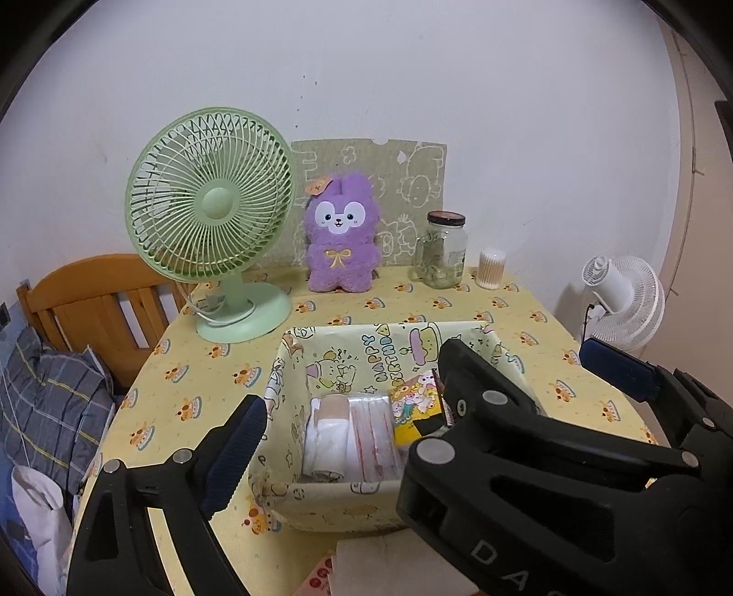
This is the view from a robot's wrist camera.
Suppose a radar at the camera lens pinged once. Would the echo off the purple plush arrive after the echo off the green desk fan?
yes

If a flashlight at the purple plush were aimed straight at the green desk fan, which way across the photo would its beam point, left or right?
left

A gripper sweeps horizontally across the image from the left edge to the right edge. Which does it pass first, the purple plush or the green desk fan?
the green desk fan

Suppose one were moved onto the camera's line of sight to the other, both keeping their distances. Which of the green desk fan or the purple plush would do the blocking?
the green desk fan

